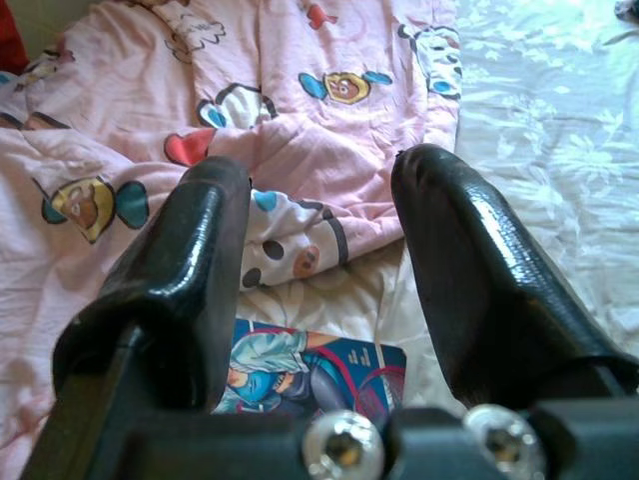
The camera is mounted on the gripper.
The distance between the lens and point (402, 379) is 0.33 meters.
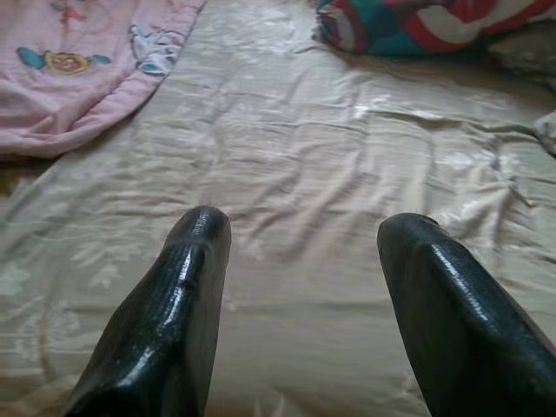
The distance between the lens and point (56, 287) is 0.38 meters.
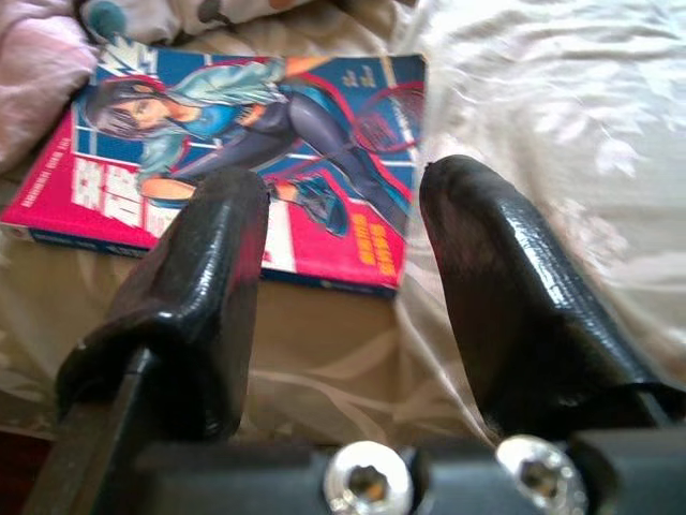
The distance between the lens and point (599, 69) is 0.29 meters.
